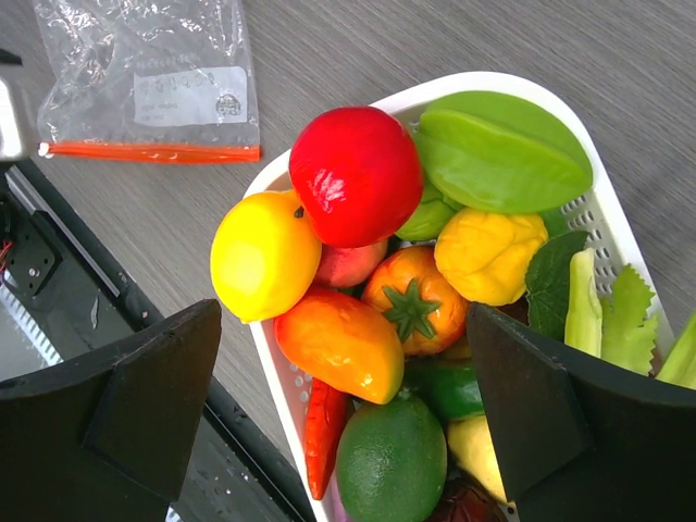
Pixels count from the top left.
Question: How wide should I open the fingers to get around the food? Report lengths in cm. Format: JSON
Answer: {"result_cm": 6.7}

